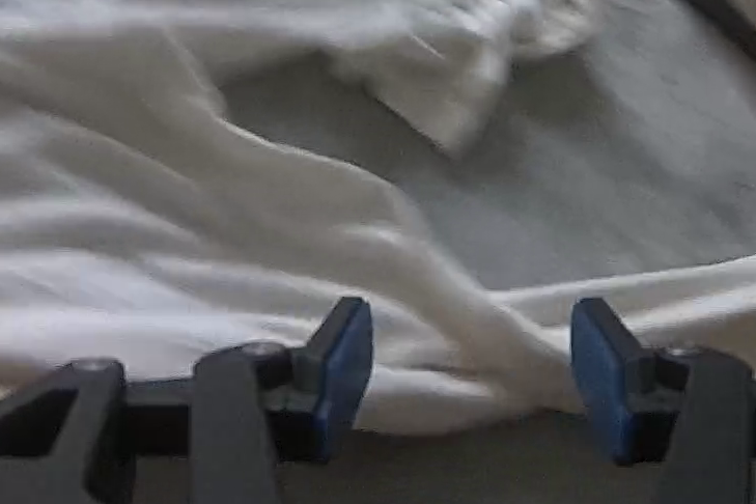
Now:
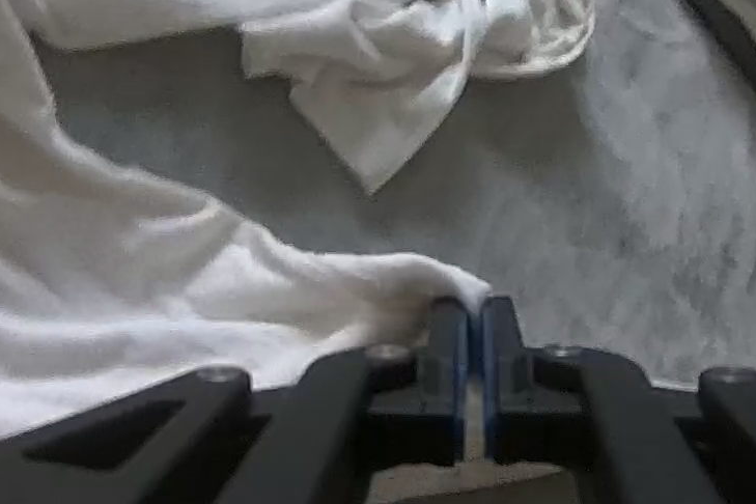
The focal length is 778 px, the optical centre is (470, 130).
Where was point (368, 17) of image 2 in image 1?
[419, 24]
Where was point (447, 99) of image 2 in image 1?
[493, 79]
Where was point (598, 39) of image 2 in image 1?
[597, 20]
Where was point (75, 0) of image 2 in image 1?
[199, 38]
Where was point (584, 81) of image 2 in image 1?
[593, 55]
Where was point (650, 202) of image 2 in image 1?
[667, 142]
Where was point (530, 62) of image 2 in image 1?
[550, 45]
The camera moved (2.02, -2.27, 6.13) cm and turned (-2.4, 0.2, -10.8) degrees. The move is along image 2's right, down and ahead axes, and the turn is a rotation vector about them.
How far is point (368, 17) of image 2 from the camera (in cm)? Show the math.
In image 1: (419, 24)
Lens distortion: small
With the camera's turn undone = (419, 24) rotated by (2.4, -0.2, 10.8) degrees = (440, -17)
Parallax in x = 440 - 368 = 72 px
Pixels from centre = 440 - 470 = -30 px
Depth = (focal length * move right - pixels from centre * move ahead) / parallax = (778 * 2.02 - (-30) * 6.13) / 72 = (1571.56 - (-183.9)) / 72 = 1755.46 / 72 = 24.4 cm
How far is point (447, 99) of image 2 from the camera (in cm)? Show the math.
In image 1: (493, 79)
Lens distortion: small
With the camera's turn undone = (493, 79) rotated by (2.4, -0.2, 10.8) degrees = (503, 51)
Parallax in x = 503 - 447 = 56 px
Pixels from centre = 503 - 470 = 33 px
Depth = (focal length * move right - pixels from centre * move ahead) / parallax = (778 * 2.02 - 33 * 6.13) / 56 = (1571.56 - 202.29) / 56 = 1369.27 / 56 = 24.5 cm
